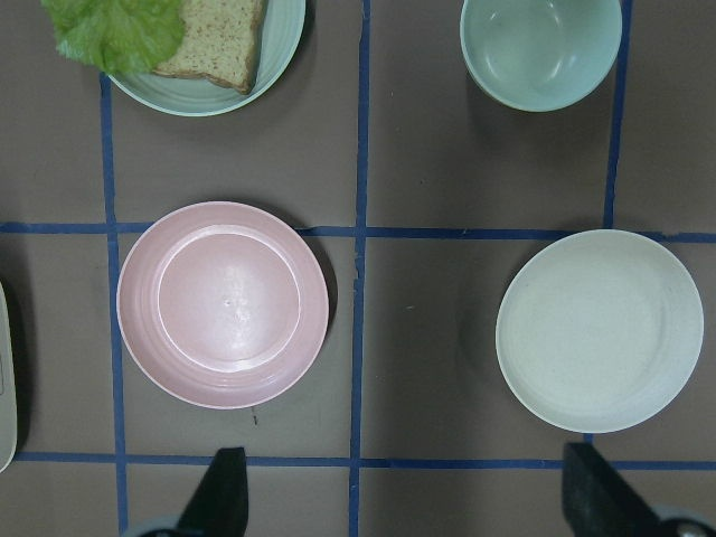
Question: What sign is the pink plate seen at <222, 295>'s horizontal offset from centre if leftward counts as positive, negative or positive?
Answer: positive

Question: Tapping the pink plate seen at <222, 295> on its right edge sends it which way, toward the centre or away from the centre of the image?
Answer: away from the centre

